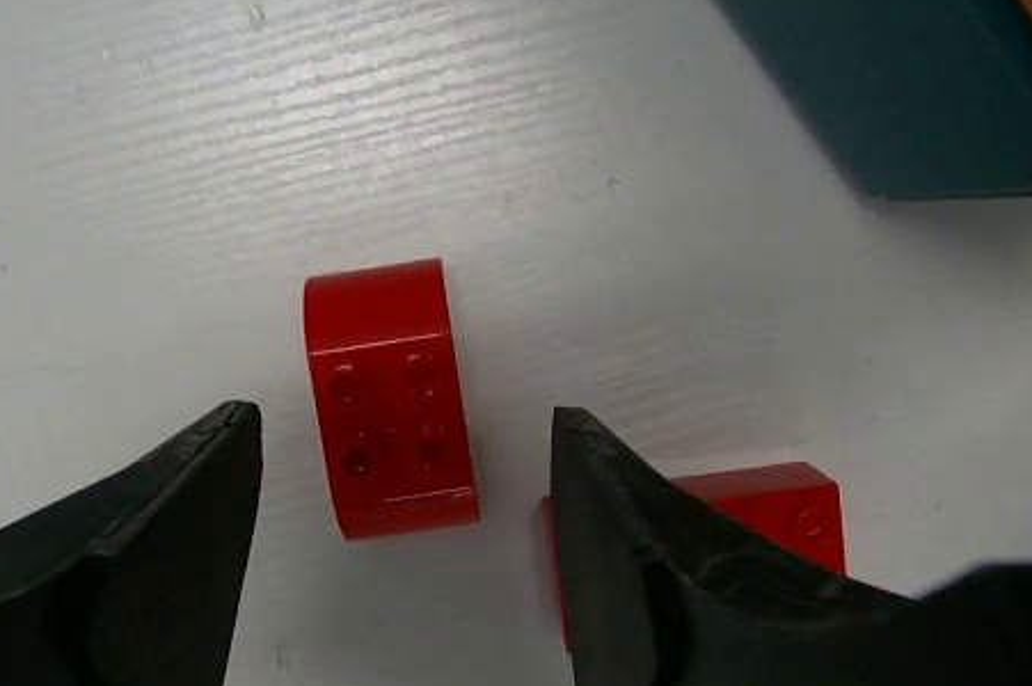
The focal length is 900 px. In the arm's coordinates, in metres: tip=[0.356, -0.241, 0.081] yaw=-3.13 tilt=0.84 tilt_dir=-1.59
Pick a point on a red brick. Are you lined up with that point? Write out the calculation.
Red brick: at (387, 401)
Where the gripper would land if lowered straight down: (406, 391)
Error right in the picture ≈ -0.004 m
Error up in the picture ≈ -0.002 m
Picture right, in the arm's axes = (cos(yaw), sin(yaw)) = (cos(-3.13), sin(-3.13)) = (-1.000, -0.012)
Picture up, in the arm's axes = (-sin(yaw), cos(yaw)) = (0.012, -1.000)
Move = error right * picture right + error up * picture up = -0.004 * (-1.000, -0.012) + (-0.002) * (0.012, -1.000) = (0.004, 0.002) m
Target = tip + move = (0.356, -0.241) + (0.004, 0.002) = (0.360, -0.239) m
Distance to move = sqrt(0.004^2 + 0.002^2) = 0.004 m
Lined up (within 0.02 m)? 0.004 < 0.02, so yes
